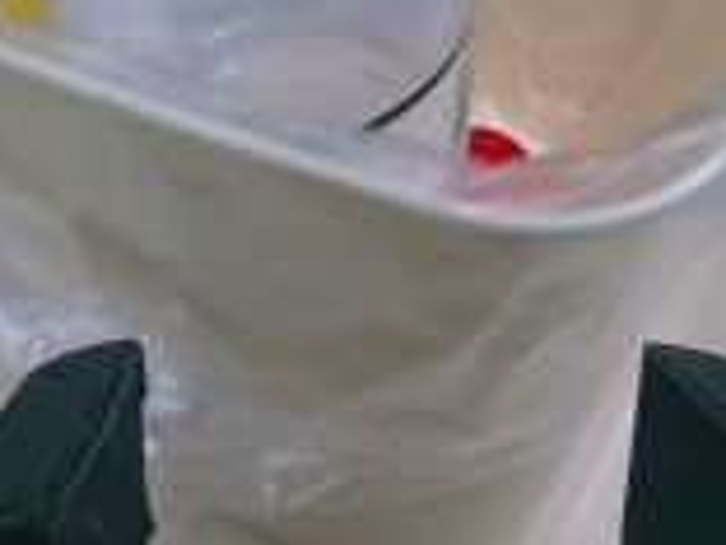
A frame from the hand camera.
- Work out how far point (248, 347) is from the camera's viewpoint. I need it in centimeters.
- 14.0 cm
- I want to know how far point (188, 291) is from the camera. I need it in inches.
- 5.4 in
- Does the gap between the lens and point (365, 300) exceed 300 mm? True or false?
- false
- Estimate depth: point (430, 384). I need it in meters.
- 0.131 m
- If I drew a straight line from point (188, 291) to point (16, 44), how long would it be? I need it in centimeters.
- 3.8 cm
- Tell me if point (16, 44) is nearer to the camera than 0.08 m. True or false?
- false
